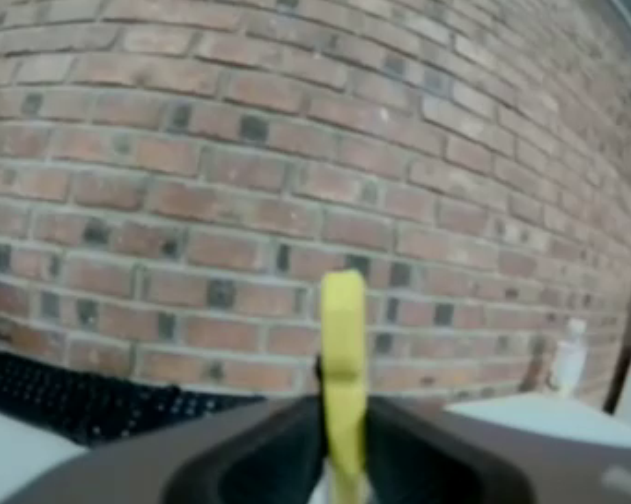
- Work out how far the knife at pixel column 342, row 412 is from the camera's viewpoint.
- 94 millimeters
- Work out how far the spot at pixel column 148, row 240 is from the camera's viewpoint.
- 345 millimeters
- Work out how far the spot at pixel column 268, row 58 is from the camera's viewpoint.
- 363 millimeters
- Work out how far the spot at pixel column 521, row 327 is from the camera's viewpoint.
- 494 millimeters
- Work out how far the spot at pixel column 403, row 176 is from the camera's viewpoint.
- 416 millimeters
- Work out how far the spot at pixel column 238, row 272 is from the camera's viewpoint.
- 372 millimeters
